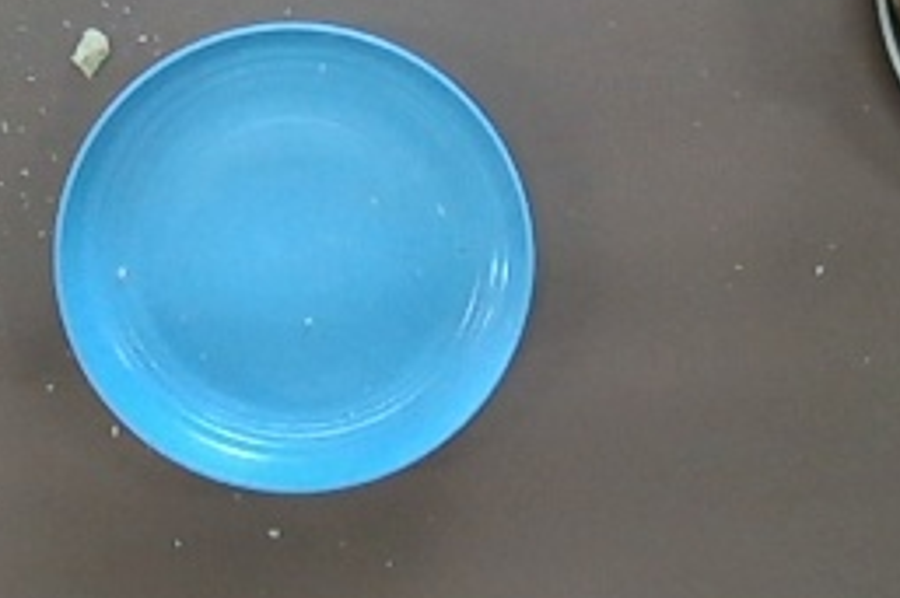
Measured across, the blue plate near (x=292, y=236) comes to 7.7 inches.
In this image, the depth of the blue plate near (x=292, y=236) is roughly 22.6 inches.
